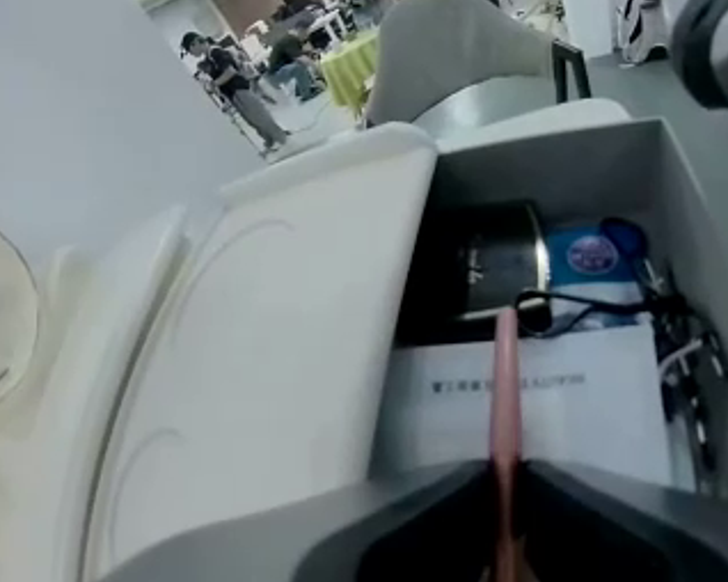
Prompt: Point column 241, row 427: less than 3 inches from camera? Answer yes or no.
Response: no

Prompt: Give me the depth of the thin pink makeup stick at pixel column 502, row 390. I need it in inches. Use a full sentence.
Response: Judging by eye, the thin pink makeup stick at pixel column 502, row 390 is 4.4 inches from the camera.

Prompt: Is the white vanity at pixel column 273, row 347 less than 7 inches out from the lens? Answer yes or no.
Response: yes

